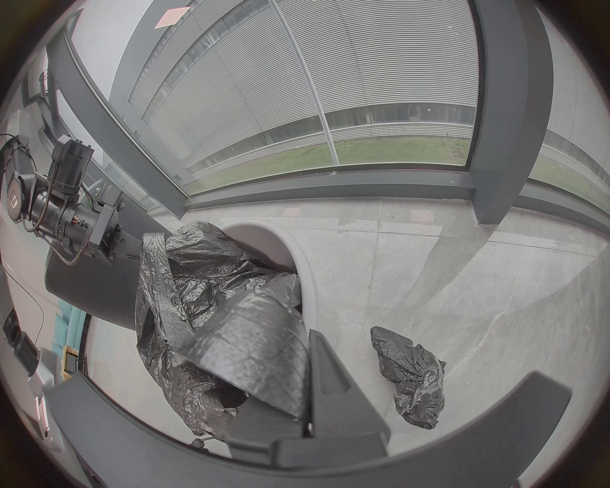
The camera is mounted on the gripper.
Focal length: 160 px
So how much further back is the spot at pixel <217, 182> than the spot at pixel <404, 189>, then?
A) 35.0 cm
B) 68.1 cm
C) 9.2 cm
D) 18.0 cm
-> A) 35.0 cm
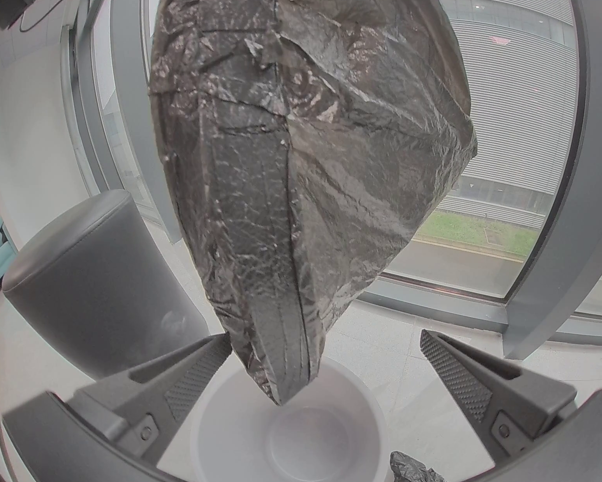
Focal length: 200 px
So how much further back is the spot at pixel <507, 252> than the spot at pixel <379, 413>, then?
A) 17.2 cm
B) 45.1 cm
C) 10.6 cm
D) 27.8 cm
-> A) 17.2 cm
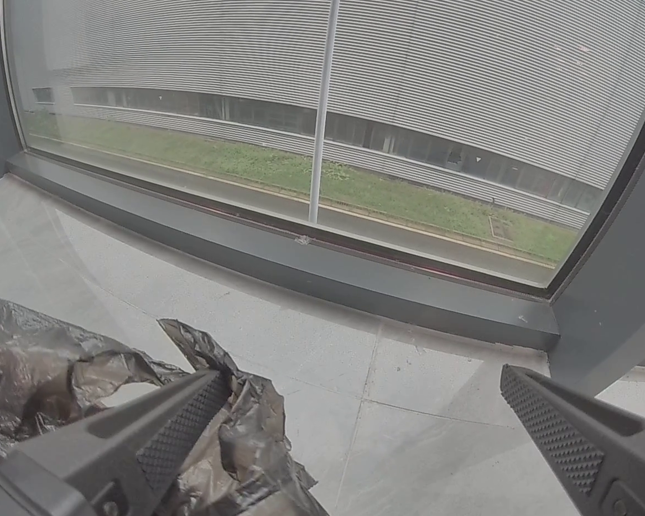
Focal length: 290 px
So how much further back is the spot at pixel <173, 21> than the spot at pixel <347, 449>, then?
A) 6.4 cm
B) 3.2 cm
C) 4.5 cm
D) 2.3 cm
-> C) 4.5 cm
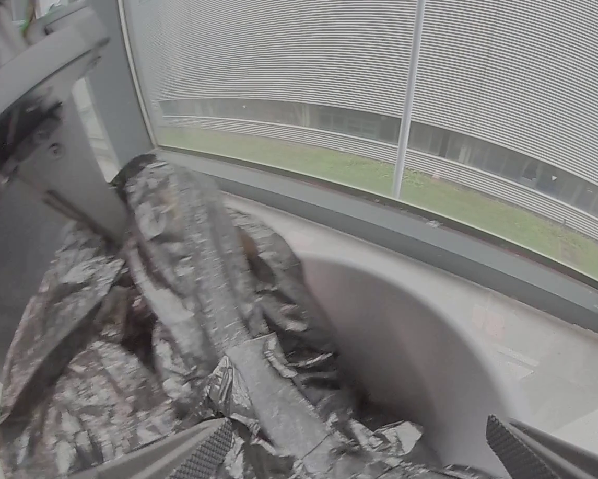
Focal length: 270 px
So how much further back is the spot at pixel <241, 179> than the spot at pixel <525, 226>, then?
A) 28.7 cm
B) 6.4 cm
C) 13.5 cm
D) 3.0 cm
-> A) 28.7 cm
